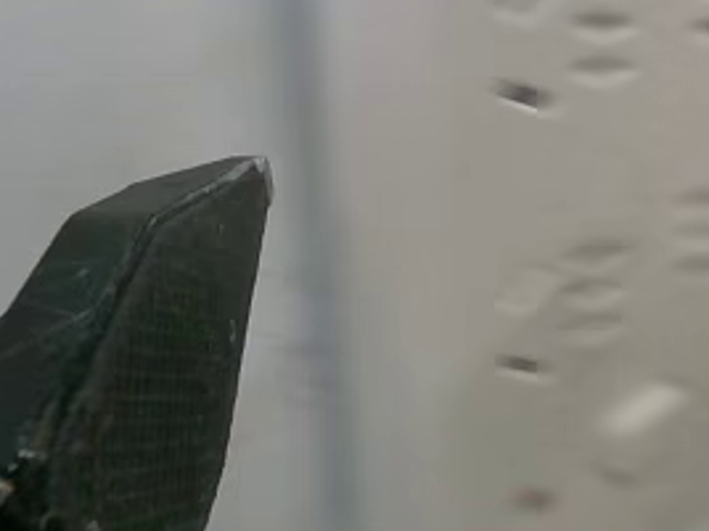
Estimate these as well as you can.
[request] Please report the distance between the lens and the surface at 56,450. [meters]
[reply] That's 0.067 meters.
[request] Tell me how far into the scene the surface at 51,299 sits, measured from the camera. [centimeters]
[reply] Maybe 7.6 centimeters.
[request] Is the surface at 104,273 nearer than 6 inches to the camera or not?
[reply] Yes.
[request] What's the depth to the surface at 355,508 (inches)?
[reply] Roughly 6.3 inches from the viewpoint.
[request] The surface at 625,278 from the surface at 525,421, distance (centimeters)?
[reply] Somewhere around 2.4 centimeters.
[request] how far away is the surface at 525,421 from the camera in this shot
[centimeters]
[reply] Estimated at 14.8 centimeters.
